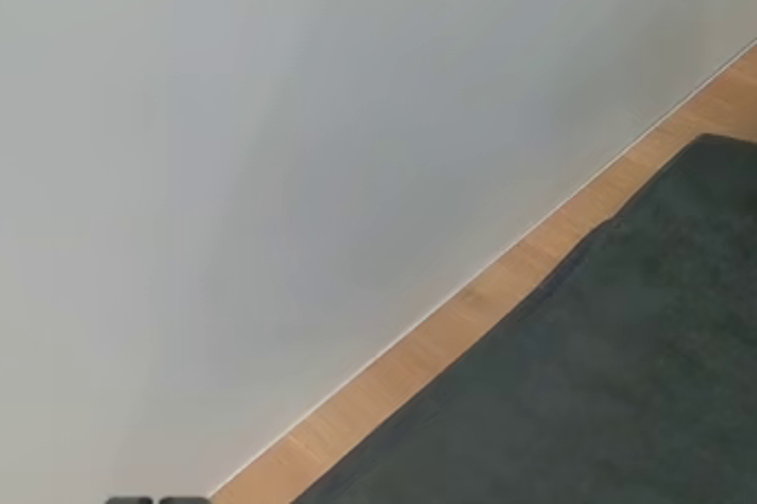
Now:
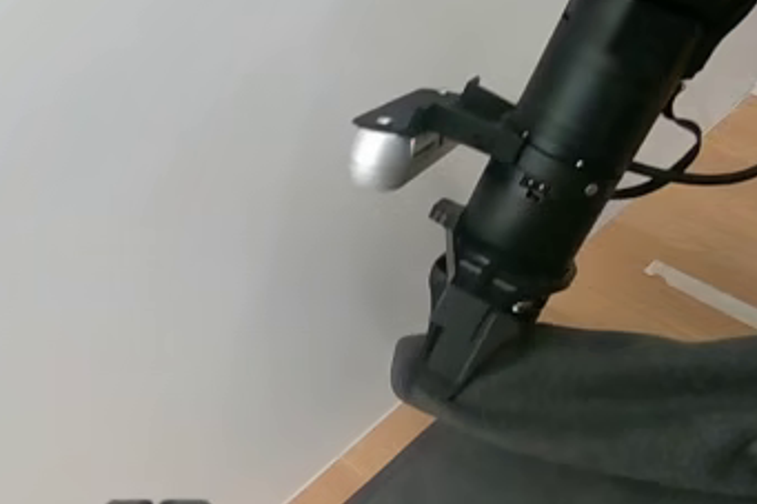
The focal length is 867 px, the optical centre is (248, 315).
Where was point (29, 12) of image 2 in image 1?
out of view
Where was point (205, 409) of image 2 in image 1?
[130, 382]
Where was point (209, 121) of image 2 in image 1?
out of view
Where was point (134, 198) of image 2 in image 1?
[67, 68]
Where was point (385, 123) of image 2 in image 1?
moved
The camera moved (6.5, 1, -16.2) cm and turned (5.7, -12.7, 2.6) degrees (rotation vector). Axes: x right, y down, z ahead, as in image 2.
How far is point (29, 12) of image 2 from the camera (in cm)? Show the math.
Match in image 1: out of view, so can't triangulate
Depth by eye: about 41.3 cm
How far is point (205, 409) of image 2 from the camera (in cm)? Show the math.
Match in image 1: (130, 382)
Lens distortion: small
Without the rotation = (130, 382) rotated by (-5.7, 12.7, -2.6) degrees = (328, 470)
Disparity in x = 328 - 205 = 123 px
Pixels from centre = 328 - 248 = 80 px
Depth = (focal length * move right - pixels from centre * move ahead) / disparity = (867 * 6.5 - 80 * (-16.2)) / 123 = (5635.5 - (-1296)) / 123 = 6931.5 / 123 = 56.4 cm
